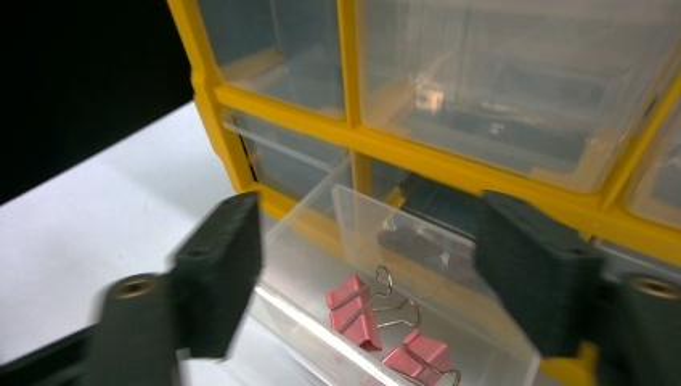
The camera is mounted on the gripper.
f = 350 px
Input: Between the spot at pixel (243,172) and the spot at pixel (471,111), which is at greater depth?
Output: The spot at pixel (243,172)
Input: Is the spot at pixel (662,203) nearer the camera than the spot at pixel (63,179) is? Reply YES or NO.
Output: YES
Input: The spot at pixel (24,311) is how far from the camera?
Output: 27.2 cm
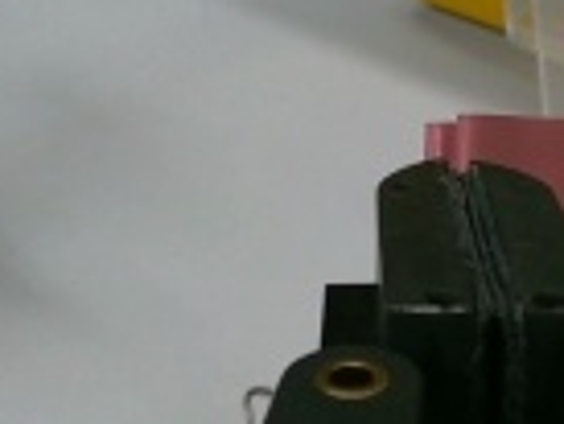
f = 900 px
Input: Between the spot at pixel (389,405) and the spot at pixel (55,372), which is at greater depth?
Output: The spot at pixel (55,372)
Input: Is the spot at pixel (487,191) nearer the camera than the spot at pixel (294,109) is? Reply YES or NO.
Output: YES
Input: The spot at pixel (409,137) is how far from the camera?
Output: 34.9 cm
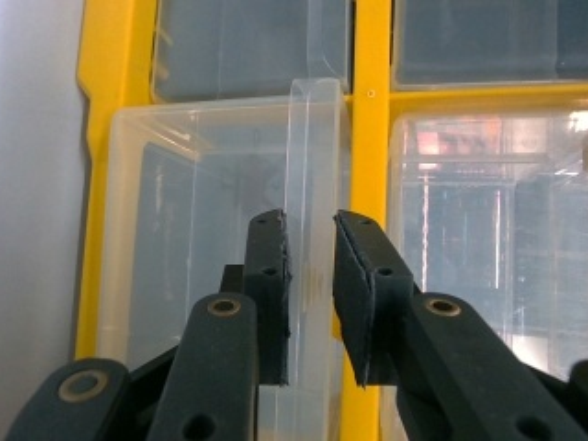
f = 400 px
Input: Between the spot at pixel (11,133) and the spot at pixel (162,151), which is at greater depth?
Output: The spot at pixel (162,151)
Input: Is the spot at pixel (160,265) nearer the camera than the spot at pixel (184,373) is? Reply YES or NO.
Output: NO
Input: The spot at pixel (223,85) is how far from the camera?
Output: 15.2 cm
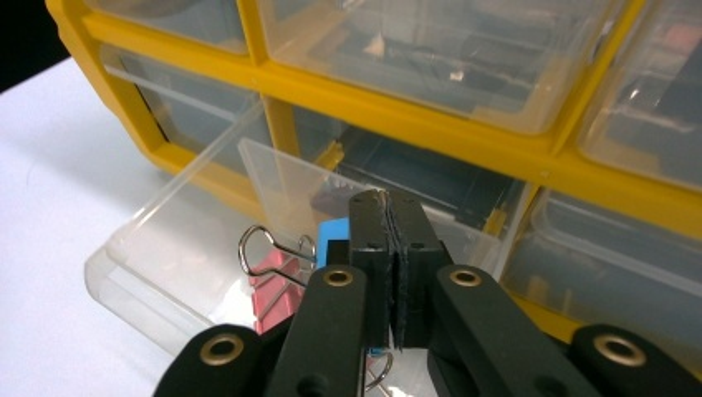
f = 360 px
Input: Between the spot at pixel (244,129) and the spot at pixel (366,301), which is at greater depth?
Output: The spot at pixel (244,129)
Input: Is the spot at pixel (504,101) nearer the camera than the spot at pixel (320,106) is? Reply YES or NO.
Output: YES
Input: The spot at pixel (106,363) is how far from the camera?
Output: 19.5 cm
